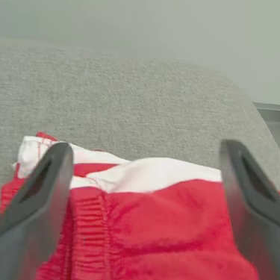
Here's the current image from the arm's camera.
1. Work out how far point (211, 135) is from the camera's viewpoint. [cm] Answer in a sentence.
Point (211, 135) is at a depth of 34.0 centimeters.
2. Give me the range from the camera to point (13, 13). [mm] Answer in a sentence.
Point (13, 13) lies at roughly 586 millimeters from the camera.
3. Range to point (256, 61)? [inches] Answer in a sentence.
The depth of point (256, 61) is 30.4 inches.
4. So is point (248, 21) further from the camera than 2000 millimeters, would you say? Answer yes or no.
No
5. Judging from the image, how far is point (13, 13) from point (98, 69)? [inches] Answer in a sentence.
Point (98, 69) lies at a distance from point (13, 13) of about 12.6 inches.
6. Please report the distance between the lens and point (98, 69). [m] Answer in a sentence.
From the lens, point (98, 69) is about 0.349 meters away.
